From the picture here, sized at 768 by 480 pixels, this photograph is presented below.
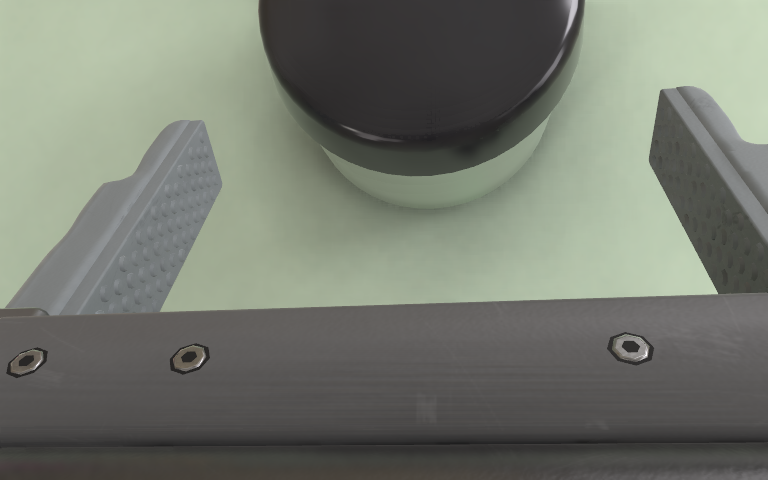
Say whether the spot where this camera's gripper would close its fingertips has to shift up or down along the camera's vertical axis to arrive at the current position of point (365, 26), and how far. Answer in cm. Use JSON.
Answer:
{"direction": "up", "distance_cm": 2.9}

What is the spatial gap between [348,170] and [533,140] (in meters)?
0.06

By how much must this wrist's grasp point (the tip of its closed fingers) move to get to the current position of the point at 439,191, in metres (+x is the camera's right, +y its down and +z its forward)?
(0.008, 0.010, 0.045)

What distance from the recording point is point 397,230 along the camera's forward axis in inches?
9.11

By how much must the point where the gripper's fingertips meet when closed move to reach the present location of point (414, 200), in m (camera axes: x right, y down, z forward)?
(0.000, 0.012, 0.058)

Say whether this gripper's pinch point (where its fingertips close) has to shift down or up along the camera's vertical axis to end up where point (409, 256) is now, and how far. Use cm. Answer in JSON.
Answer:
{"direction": "down", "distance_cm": 3.1}

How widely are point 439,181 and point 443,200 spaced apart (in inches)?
1.03

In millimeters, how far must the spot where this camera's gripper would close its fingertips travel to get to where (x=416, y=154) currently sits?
7

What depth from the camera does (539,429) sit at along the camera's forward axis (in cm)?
6.3

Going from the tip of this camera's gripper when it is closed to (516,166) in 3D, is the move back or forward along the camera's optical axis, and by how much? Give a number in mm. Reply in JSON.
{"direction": "forward", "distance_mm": 58}

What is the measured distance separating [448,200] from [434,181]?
0.03 metres

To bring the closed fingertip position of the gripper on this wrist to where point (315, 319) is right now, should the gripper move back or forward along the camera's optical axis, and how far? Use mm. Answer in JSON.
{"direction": "back", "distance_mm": 83}

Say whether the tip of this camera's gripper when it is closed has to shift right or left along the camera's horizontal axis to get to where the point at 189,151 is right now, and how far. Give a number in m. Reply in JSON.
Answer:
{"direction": "left", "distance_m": 0.057}

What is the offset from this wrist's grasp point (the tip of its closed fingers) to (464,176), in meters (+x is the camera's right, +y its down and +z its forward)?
(0.014, 0.006, 0.032)

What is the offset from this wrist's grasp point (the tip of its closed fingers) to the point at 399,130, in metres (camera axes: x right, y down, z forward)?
(-0.007, -0.003, 0.001)

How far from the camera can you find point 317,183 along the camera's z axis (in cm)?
23.8

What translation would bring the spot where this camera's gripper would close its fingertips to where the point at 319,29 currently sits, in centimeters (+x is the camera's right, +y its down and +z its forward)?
(-2.7, -2.9, 0.4)

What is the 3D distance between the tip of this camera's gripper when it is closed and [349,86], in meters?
0.02

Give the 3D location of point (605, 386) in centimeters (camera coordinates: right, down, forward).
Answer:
(2.3, 1.5, 6.6)

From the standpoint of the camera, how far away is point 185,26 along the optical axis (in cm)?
25.6
